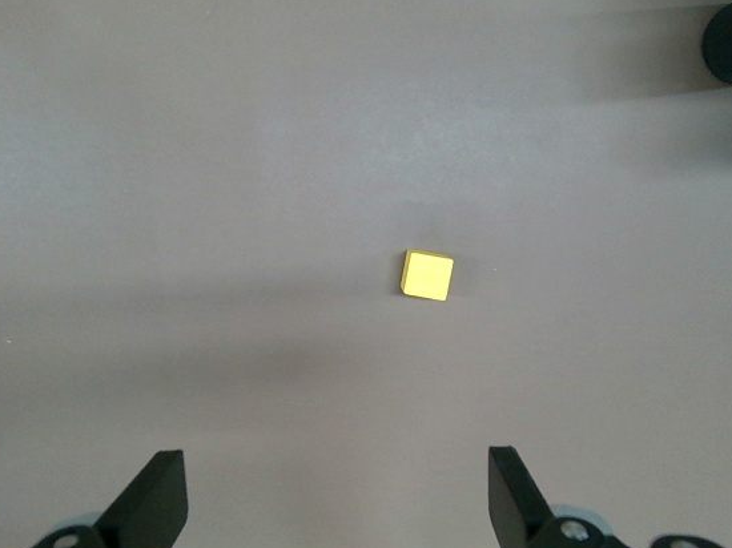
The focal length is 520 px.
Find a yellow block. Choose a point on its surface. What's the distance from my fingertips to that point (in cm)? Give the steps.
Where the fingertips would meet: at (338, 458), depth ≈ 16.4 cm
Yellow block: at (426, 278), depth ≈ 60.0 cm
Forward = object depth − fingertip depth = 60.0 − 16.4 = 43.6 cm
Right of the fingertips ≈ 7.4 cm
Down from the fingertips ≈ -5.0 cm
Distance = √(forward² + right² + down²) = √(43.6² + 7.4² + (-5.0)²) = 44.5 cm
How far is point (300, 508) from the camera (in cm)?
68.5
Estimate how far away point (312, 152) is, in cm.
62.1
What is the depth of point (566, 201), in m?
0.634
